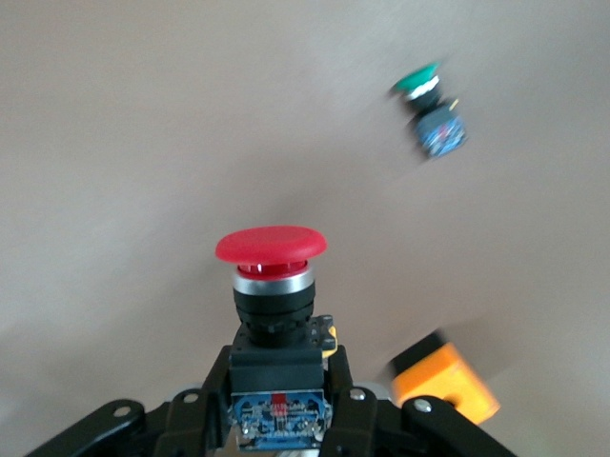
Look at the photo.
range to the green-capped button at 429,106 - 339 mm
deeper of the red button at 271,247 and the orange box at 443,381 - the orange box
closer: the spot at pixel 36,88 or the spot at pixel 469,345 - the spot at pixel 36,88
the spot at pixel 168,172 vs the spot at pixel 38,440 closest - the spot at pixel 168,172
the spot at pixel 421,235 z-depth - 395 mm
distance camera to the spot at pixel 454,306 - 417 mm
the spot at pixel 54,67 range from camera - 358 mm
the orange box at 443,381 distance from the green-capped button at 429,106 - 273 mm
